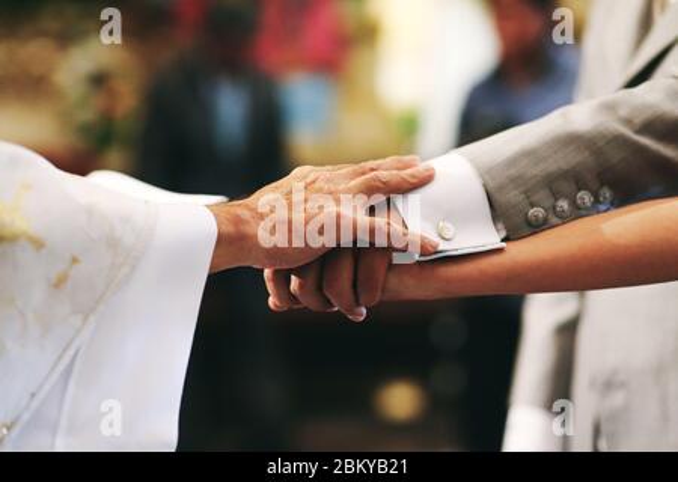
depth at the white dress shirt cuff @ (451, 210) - 1.70 m
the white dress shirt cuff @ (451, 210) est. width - 0.07 m
